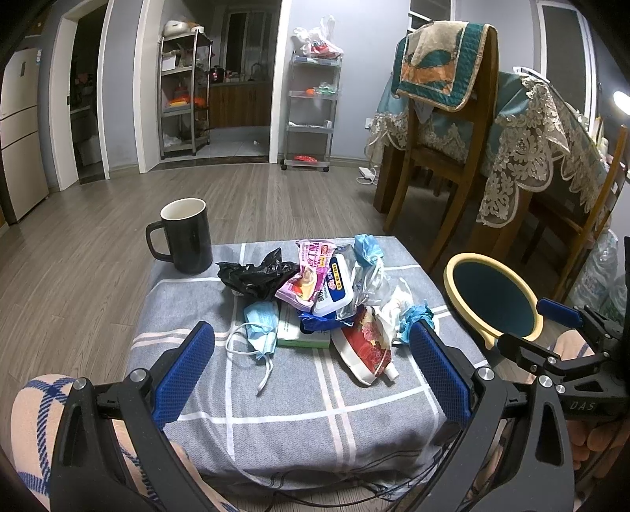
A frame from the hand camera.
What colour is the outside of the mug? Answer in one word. Black
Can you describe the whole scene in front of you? I see a low surface covered with a checked cloth, holding a mug and a pile of wrappers, plastic bags and other small items between my two gripper fingers. An open bin stands to the right, near a wooden chair and a table with a lace-edged cloth. Metal shelving racks, doorways and a pale fridge are in the background on a wood-look floor.
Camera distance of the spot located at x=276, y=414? around 0.232 metres
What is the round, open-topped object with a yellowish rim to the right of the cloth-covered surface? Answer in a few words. A trash bin
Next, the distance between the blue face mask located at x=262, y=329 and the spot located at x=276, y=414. around 0.112 metres
